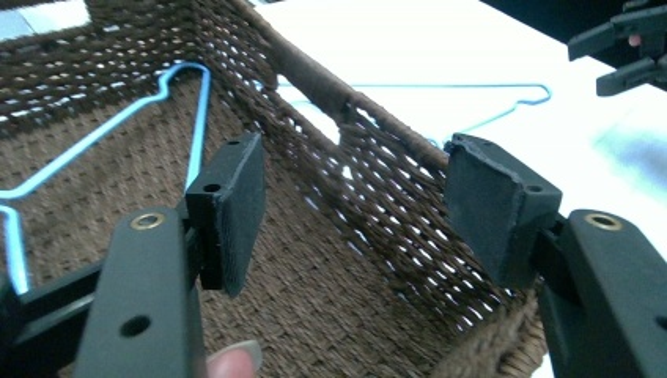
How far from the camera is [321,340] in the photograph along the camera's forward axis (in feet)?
0.72

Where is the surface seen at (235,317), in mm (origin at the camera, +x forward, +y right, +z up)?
(220, -64, -83)

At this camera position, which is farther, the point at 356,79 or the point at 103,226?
the point at 356,79

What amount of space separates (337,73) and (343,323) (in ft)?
0.98

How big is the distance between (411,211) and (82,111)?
1.027ft

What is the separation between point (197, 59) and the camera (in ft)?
1.21

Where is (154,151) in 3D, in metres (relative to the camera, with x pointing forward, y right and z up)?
(0.298, -0.156, 0.033)

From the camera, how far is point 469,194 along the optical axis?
3.99 inches

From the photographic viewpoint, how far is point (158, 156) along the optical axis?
0.29 metres

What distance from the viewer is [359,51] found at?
18.02 inches

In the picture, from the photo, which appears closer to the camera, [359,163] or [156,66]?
[359,163]

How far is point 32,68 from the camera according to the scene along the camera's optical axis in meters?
0.28

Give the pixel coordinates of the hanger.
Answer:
(200, 120)

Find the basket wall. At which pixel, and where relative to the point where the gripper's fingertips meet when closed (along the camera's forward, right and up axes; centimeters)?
(378, 166), offset (10.7, 2.3, 1.0)

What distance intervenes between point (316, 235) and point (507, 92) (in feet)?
1.11

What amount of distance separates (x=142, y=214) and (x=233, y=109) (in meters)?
0.28

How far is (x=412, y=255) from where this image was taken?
0.22 m

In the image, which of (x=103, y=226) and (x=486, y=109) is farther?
(x=486, y=109)

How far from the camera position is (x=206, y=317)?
217 mm
